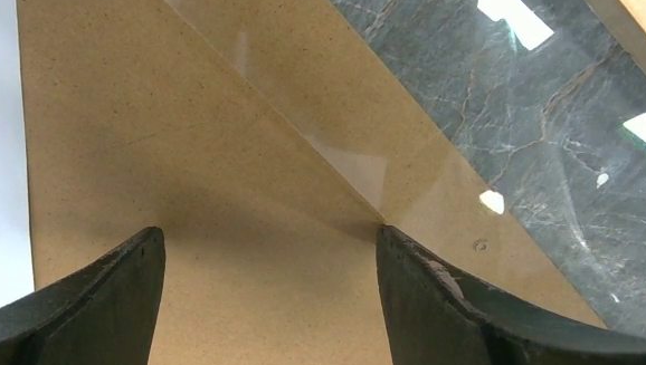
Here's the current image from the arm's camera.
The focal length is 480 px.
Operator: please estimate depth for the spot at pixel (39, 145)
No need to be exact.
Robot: The depth is 132 mm.
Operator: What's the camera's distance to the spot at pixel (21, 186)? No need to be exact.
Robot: 139 mm, roughly.
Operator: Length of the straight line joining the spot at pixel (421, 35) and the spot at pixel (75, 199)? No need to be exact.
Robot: I'd say 111 mm.
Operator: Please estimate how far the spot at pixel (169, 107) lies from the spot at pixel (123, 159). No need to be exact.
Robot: Best guess: 22 mm.
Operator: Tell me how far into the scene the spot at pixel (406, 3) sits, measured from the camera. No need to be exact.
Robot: The depth is 122 mm.
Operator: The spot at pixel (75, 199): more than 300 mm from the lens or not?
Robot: No
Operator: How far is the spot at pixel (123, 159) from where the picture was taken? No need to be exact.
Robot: The spot at pixel (123, 159) sits about 137 mm away.
